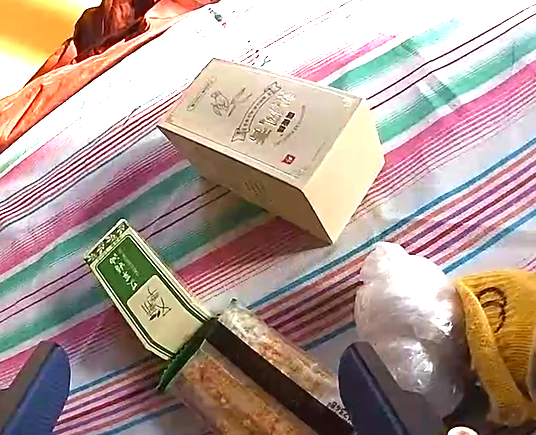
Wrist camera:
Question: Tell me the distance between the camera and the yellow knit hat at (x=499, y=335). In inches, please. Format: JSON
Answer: {"answer_in": 5.1}

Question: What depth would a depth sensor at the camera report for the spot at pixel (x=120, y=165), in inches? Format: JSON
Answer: {"answer_in": 11.5}

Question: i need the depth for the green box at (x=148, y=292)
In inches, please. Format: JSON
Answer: {"answer_in": 7.8}

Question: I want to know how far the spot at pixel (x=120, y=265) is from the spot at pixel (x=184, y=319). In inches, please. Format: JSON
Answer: {"answer_in": 1.8}

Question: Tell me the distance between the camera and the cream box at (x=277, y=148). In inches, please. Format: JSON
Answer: {"answer_in": 7.4}

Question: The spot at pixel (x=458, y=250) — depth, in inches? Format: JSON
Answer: {"answer_in": 7.4}

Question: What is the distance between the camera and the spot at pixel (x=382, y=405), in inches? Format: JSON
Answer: {"answer_in": 3.5}

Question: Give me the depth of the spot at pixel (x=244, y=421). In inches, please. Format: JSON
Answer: {"answer_in": 6.5}

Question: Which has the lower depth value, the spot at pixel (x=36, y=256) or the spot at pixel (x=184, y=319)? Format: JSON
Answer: {"answer": "spot at pixel (x=184, y=319)"}

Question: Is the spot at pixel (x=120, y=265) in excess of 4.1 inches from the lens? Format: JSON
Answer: {"answer": true}

